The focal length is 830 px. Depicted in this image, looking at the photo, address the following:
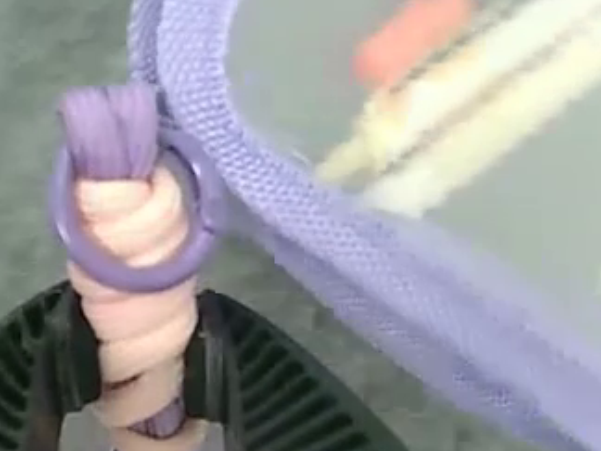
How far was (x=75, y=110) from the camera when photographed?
0.347 ft

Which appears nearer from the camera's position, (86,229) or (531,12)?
(86,229)

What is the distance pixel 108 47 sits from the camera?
0.20 metres

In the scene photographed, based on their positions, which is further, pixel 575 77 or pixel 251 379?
pixel 575 77

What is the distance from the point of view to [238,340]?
0.12 m

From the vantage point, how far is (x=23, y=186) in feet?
0.66

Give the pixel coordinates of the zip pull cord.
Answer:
[132,240]

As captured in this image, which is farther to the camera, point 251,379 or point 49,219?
point 49,219

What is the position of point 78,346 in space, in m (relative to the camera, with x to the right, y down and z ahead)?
(-0.030, 0.017, 0.113)

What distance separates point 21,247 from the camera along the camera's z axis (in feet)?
0.67

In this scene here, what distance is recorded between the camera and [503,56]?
8.09 inches

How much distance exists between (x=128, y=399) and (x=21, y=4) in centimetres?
10.7

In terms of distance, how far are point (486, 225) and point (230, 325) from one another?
4.52 inches

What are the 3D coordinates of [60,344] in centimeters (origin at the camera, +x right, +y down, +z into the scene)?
(-3.2, 1.6, 11.2)

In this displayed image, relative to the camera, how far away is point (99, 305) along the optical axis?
114 mm

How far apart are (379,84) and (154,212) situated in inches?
4.10

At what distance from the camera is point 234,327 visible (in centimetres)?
11.9
